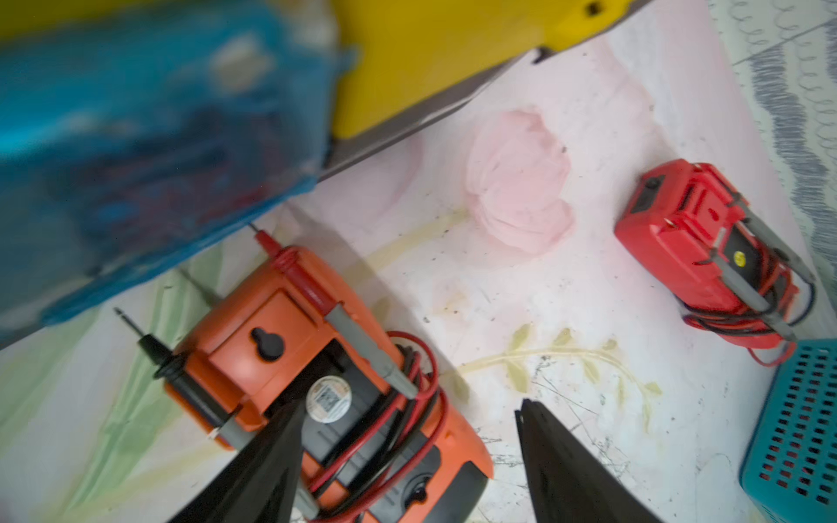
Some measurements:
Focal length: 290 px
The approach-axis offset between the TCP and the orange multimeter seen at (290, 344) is 41 millimeters.
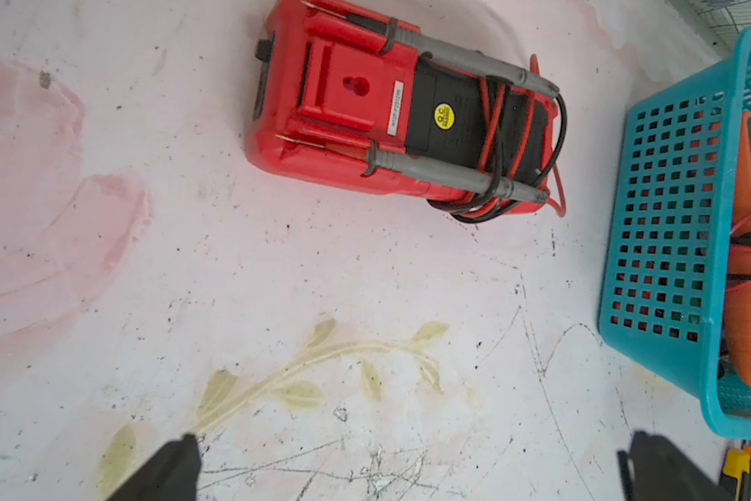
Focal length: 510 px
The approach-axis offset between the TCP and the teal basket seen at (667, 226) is 263 millimeters.
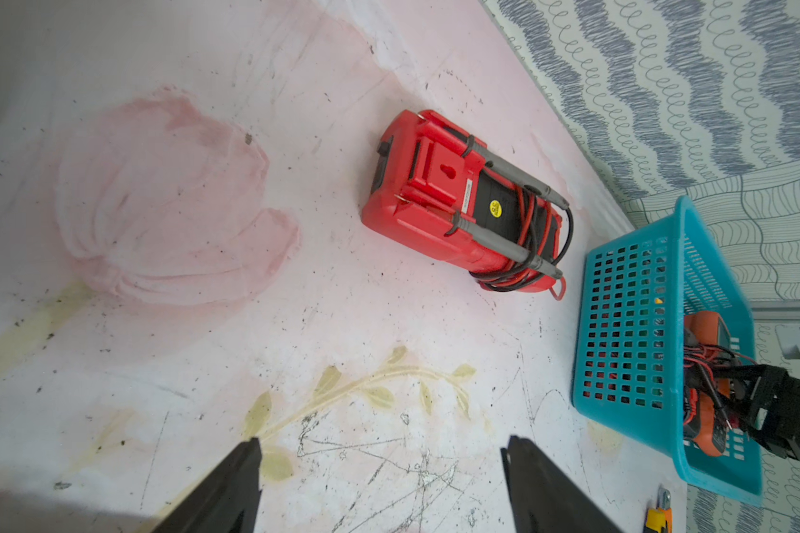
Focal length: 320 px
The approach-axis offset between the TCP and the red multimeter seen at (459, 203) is 161 millimeters.
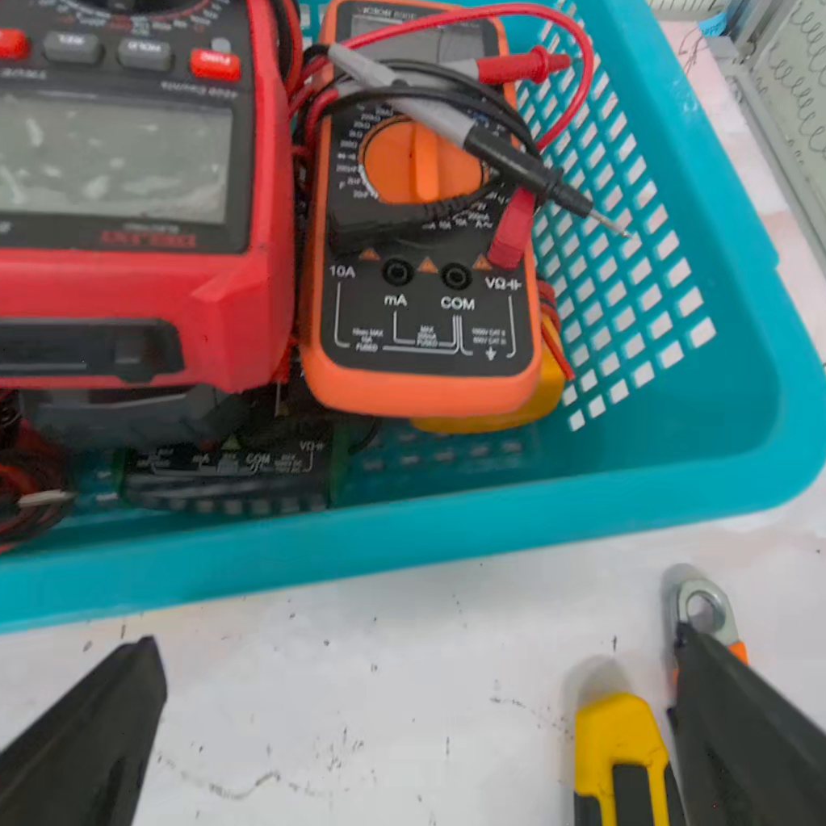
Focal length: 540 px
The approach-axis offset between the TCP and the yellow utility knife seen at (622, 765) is 41 millimeters.
